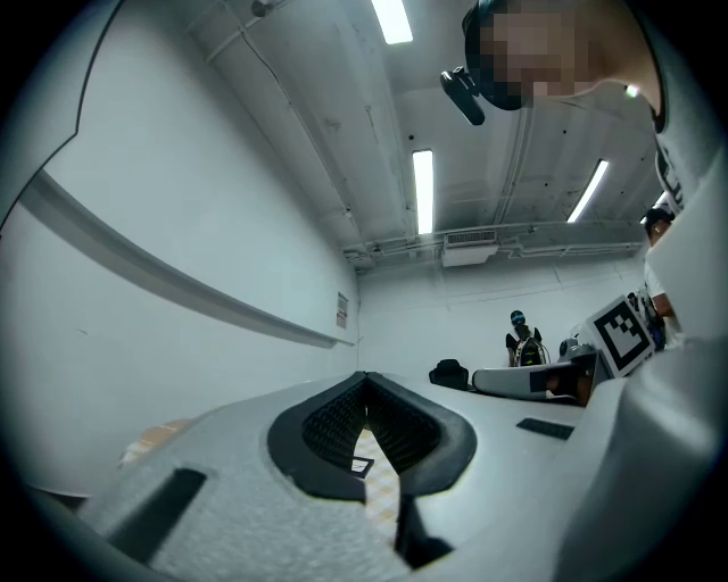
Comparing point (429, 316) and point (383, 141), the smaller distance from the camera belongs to point (383, 141).
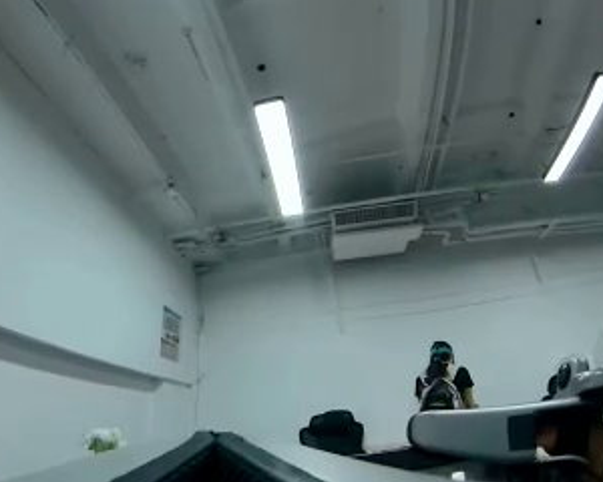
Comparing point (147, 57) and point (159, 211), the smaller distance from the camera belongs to point (147, 57).
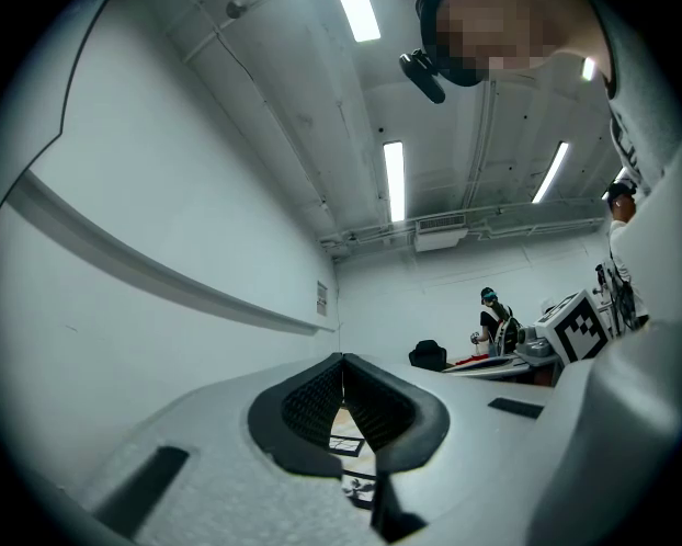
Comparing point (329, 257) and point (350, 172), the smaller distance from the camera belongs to point (350, 172).
